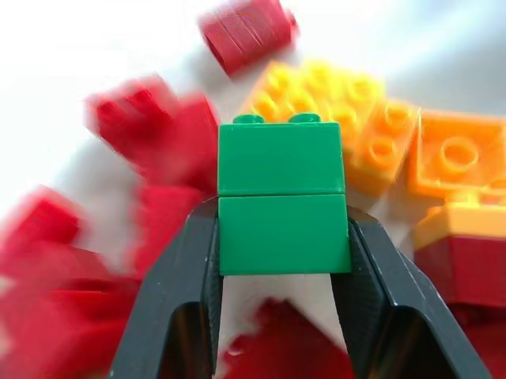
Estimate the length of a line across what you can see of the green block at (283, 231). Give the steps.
Real span ≈ 1.9 cm
Edge pixels: (283, 196), (285, 273)
Span in pixels = √((285 − 283)² + (273 − 196)²) = 77 px
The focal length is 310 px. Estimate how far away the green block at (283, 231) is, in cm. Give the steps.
Distance = focal length × real span ÷ span in pixels = 310 × 1.9 ÷ 77 = 7.6 cm
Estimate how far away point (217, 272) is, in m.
0.072
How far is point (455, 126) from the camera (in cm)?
12.3
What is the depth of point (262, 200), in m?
0.079
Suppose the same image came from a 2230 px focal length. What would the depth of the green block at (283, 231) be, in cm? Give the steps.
Distance = focal length × real span ÷ span in pixels = 2230 × 1.9 ÷ 77 = 55.0 cm
